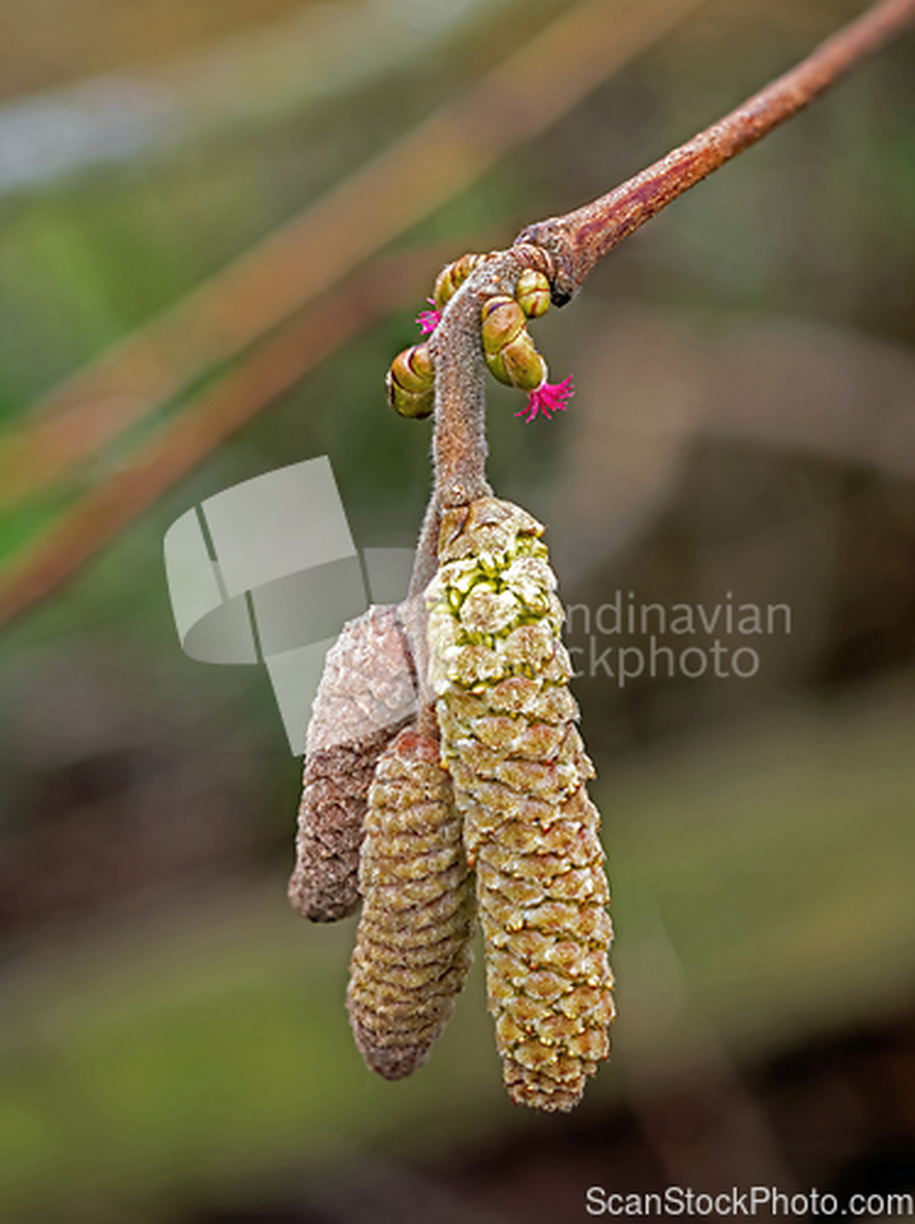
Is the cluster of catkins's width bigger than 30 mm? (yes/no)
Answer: No
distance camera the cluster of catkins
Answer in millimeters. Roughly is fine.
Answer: I'd estimate 94 mm.
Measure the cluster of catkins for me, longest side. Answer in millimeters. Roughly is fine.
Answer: I'd guess 48 mm.
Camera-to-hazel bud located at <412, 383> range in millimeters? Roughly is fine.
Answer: Maybe 95 mm.
